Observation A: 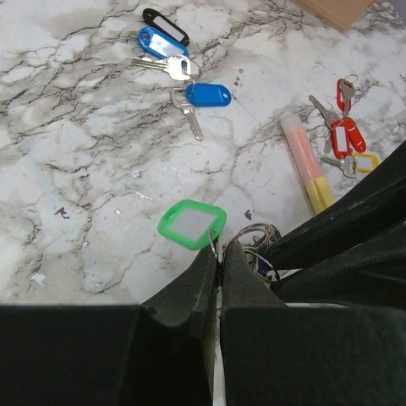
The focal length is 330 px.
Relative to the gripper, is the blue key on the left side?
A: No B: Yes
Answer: B: Yes
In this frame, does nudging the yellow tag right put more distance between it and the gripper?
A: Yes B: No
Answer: A: Yes
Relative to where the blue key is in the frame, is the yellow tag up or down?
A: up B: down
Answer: B: down
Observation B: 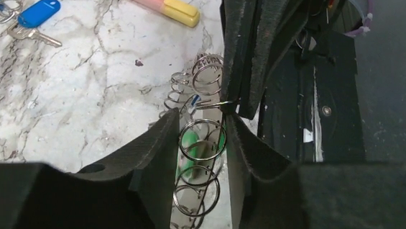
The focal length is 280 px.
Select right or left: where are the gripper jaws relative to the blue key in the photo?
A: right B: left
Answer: A: right
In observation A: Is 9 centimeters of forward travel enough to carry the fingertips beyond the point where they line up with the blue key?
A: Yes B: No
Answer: B: No
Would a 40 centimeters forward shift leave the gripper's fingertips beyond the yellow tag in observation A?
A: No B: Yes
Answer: B: Yes
